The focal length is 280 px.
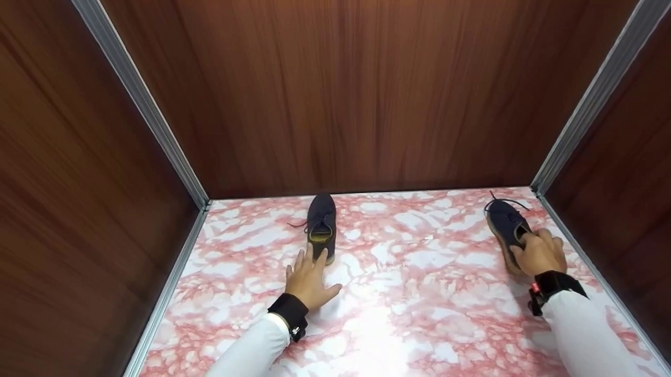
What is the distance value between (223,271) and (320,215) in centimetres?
31.8

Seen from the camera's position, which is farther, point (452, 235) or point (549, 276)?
point (452, 235)

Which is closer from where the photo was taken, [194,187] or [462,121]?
[462,121]

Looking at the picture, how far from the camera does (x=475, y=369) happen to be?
1.896ft

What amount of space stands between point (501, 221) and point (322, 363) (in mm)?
604

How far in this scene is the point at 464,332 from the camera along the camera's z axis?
2.061ft

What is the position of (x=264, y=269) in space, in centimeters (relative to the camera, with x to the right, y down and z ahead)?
(-18.6, 22.3, 78.4)

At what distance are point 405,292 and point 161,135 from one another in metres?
0.816

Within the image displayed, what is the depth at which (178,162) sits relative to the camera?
0.888 m

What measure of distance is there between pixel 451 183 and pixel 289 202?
57.7cm

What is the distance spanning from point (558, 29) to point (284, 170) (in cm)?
81.0

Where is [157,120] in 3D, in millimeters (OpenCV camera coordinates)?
(-491, -199, 783)

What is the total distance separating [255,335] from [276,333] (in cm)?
3.9

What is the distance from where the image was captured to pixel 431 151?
0.886 meters

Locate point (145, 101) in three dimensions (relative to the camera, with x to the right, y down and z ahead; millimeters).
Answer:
(-494, -239, 739)

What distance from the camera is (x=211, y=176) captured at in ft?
3.248

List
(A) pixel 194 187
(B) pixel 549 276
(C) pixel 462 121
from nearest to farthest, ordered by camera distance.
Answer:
(B) pixel 549 276 < (C) pixel 462 121 < (A) pixel 194 187

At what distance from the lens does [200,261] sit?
32.16 inches

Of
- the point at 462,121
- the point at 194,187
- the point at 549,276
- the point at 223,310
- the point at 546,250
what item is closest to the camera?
the point at 549,276

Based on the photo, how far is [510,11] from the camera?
613 millimetres

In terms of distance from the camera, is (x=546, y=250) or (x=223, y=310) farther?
(x=223, y=310)

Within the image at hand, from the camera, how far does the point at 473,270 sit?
2.407 feet

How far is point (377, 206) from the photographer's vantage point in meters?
0.925
